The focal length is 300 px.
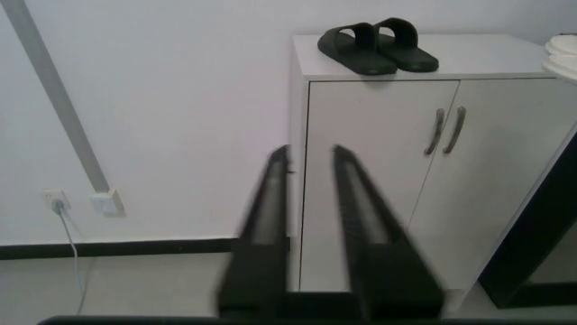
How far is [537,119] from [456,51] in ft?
0.54

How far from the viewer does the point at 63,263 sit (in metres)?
0.85

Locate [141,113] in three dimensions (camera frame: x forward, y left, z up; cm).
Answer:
(63.6, 31.2, 11.4)

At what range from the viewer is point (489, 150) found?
471 millimetres

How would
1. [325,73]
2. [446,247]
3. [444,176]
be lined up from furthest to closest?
[446,247], [444,176], [325,73]

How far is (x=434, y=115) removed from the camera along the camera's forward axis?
0.42 m

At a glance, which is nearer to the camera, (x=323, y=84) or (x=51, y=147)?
(x=323, y=84)

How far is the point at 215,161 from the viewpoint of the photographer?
717 millimetres

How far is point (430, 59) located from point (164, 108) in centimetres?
51.7

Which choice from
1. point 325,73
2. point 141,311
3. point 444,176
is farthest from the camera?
point 141,311

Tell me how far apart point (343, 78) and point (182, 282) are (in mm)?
726

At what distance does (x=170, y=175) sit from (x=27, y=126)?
0.31m

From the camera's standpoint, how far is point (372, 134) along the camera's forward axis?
1.421 ft

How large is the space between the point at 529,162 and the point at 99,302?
1.03 meters

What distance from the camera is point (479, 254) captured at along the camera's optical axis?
0.63m

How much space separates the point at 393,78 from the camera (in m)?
0.39

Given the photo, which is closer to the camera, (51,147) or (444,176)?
(444,176)

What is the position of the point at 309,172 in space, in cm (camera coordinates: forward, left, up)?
(46.1, -3.7, -1.1)

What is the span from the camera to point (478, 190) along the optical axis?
0.52m

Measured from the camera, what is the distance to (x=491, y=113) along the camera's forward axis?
0.43m

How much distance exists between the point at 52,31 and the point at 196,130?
1.012 ft

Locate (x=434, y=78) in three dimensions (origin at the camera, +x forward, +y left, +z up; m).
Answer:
(0.393, -0.199, 0.117)

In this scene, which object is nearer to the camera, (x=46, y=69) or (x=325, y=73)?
(x=325, y=73)
